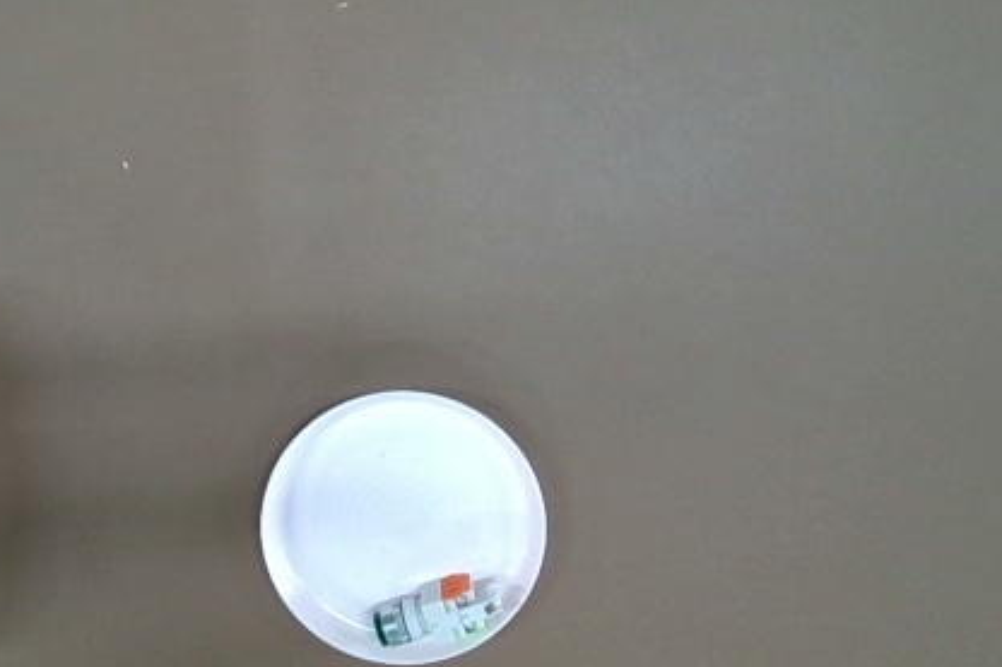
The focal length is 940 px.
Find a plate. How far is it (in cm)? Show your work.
Pixel: (398, 490)
Endpoints: (261, 527), (545, 527)
Size in pixels = 545 - 261 = 284 px
True size ≈ 18.5 cm
Distance from the camera = focal length · true size / size in pixels = 940 · 18.5 / 284 = 61.2 cm
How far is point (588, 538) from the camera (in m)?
0.616
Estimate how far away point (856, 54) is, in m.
0.556
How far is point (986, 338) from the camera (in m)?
0.581
